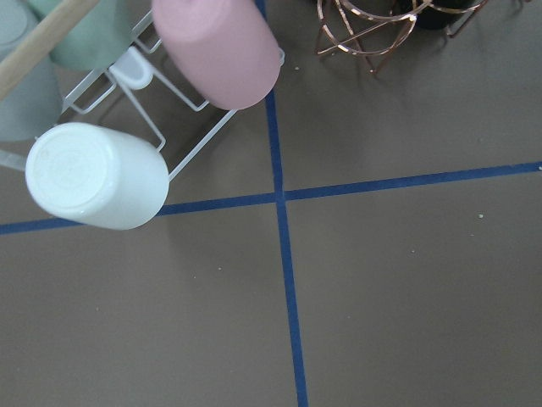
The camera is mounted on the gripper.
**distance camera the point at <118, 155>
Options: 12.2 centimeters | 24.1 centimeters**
24.1 centimeters

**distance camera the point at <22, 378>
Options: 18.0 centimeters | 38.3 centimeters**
38.3 centimeters

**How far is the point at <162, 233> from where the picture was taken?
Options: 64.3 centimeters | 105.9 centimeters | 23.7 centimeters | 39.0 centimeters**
39.0 centimeters

